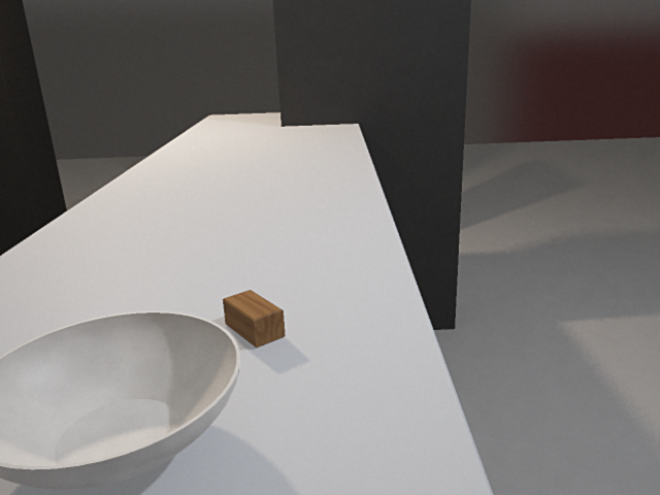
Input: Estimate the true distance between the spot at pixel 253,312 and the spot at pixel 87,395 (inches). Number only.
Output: 5.5
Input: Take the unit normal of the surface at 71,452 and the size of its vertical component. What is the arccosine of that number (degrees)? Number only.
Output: 0
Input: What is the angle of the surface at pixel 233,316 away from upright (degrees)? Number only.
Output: 0
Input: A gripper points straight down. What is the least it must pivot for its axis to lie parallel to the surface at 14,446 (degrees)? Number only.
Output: 50
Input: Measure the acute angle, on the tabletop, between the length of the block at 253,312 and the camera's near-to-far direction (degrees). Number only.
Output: 37
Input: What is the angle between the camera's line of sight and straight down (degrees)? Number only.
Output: 69
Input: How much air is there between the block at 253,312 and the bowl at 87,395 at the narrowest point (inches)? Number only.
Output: 2.3
